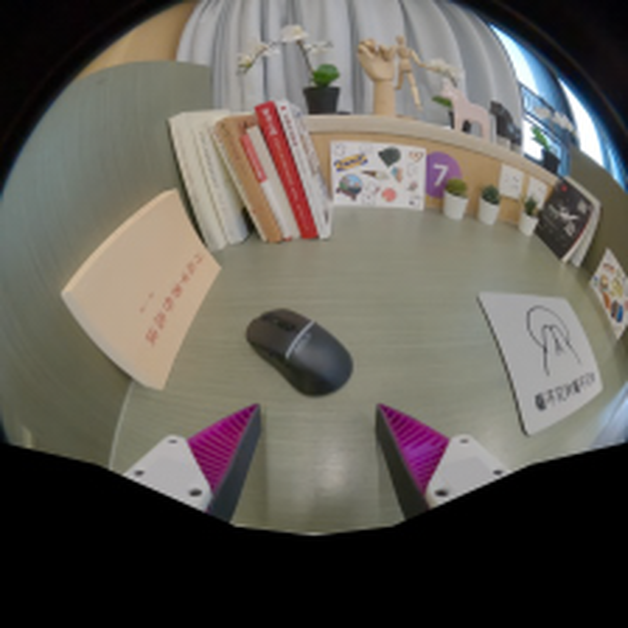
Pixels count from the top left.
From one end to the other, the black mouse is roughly 0.095 meters.
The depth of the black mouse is 0.200 meters.
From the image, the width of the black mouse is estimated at 0.048 meters.
